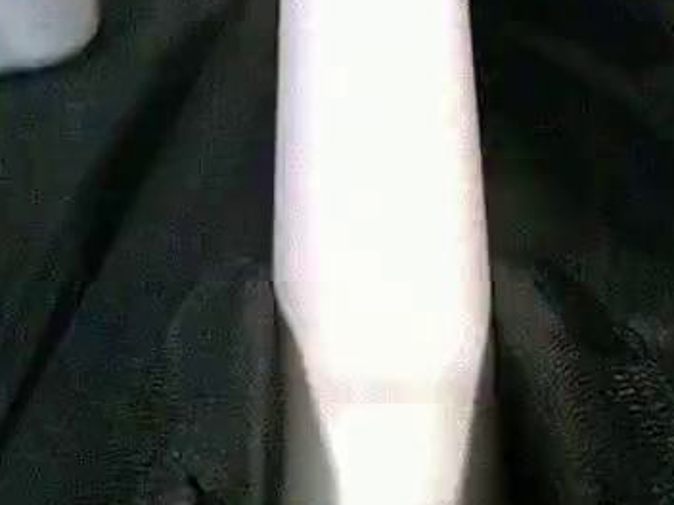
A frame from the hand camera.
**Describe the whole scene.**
A long, bright white object runs down the middle of the view, so overexposed that little detail shows on it. It narrows toward the bottom, and the area around it is very dark. Part of another pale object with a rounded corner shows at the top left.

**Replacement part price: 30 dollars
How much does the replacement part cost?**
The replacement part costs 30 dollars.

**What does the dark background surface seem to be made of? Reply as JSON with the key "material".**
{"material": "fabric"}

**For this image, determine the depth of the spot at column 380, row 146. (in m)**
About 0.110 meters

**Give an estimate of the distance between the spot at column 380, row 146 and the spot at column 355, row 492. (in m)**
About 0.048 meters

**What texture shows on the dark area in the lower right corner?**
Small, grainy bumps or ridges

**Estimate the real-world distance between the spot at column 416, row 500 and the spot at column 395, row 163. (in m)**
About 0.046 meters

